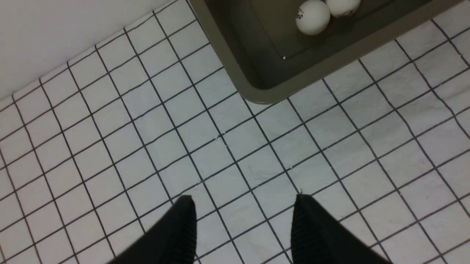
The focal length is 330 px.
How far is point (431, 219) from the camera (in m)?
0.360
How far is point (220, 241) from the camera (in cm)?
39.6
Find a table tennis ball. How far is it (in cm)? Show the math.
Location: (312, 20)
Endpoints: (296, 17), (329, 17)
Size in pixels = 329 - 296 = 33 px
Real size ≈ 3.8 cm
Distance from the camera = focal length × real size / size in pixels = 330 × 3.8 / 33 = 38.0 cm
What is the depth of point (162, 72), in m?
0.446
